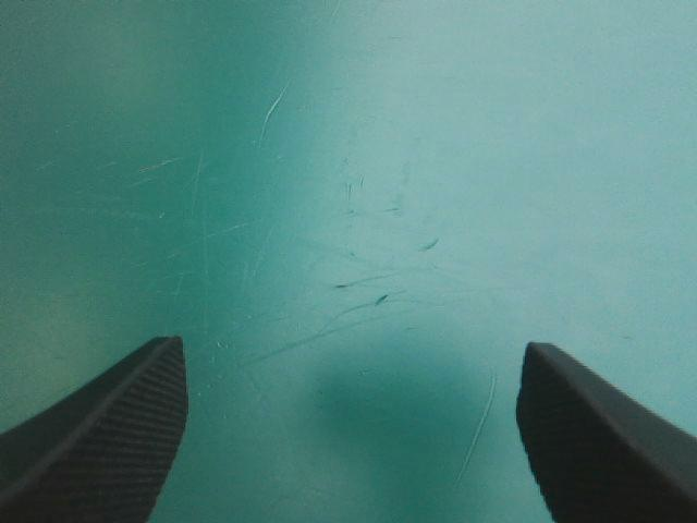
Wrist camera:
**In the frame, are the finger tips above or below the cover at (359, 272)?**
Below

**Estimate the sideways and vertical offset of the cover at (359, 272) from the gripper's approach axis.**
Right by 0.4 cm, down by 3.1 cm

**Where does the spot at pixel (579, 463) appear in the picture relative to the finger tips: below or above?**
Below

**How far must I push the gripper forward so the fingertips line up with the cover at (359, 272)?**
Approximately 12.4 cm

